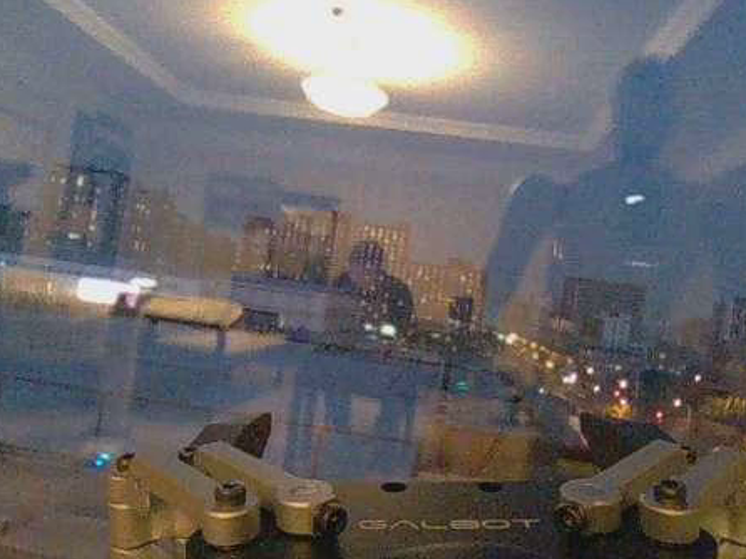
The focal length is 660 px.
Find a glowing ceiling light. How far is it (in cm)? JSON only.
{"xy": [342, 96], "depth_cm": 56.8}
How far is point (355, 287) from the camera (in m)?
0.562
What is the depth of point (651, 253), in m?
0.543
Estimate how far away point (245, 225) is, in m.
0.571
